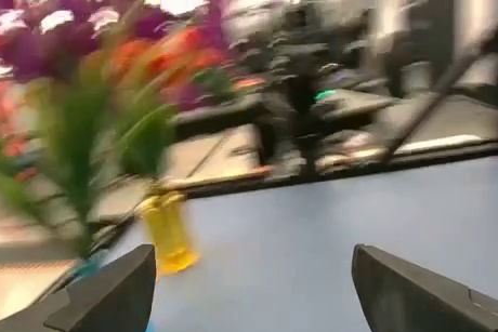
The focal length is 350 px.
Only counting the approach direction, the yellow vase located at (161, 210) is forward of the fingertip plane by 14 inches.
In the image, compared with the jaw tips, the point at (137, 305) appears lower.
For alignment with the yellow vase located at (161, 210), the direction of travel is left.
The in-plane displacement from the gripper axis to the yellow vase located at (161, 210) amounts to 4 inches left and 5 inches down.
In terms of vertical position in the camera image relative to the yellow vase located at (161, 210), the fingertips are further down.
